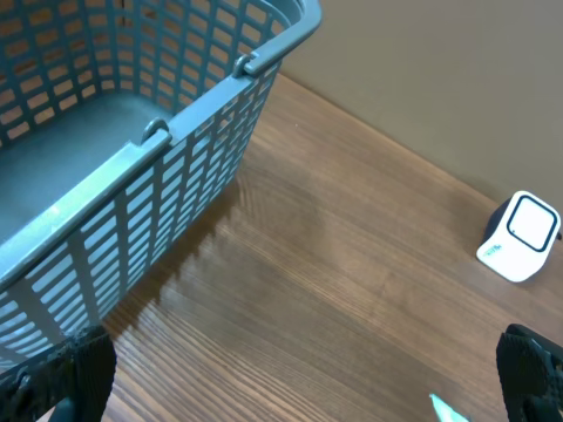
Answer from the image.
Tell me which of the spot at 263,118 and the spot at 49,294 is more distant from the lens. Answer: spot at 263,118
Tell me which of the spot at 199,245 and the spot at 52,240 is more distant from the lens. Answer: spot at 199,245
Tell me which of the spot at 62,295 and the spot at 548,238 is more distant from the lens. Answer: spot at 548,238
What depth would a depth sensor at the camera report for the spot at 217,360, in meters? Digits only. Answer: 0.43
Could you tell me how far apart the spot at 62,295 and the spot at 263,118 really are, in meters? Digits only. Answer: 0.48
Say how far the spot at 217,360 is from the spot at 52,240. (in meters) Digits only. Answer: 0.30
